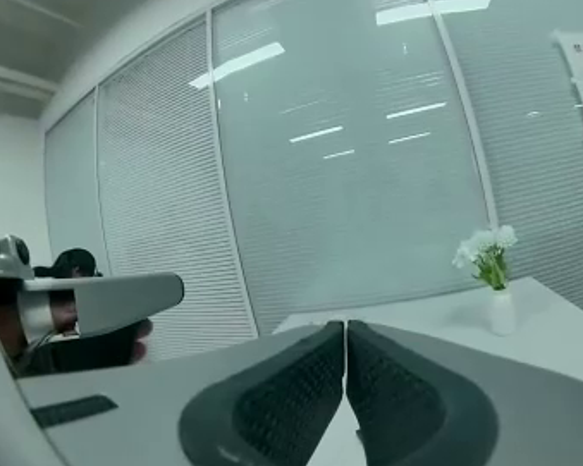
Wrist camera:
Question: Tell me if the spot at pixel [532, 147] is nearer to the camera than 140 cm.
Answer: yes

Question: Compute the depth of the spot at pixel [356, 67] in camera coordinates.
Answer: about 89.7 cm

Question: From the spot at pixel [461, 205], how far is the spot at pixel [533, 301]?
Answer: about 41.8 cm

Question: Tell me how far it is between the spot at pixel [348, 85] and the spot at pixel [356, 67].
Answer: about 8.4 cm

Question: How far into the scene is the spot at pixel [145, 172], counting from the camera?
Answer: about 139.5 cm

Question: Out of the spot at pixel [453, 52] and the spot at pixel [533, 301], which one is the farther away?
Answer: the spot at pixel [453, 52]

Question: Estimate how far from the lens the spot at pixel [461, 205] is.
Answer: about 81.8 cm

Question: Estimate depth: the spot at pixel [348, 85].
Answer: about 92.1 cm

